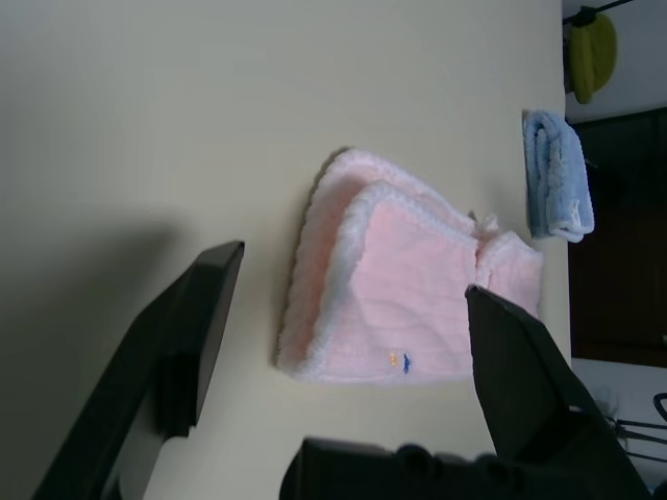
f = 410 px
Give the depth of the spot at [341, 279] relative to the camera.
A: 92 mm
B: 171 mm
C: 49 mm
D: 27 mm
B
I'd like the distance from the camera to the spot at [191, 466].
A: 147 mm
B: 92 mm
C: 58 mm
A
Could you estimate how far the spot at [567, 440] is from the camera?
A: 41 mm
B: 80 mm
B
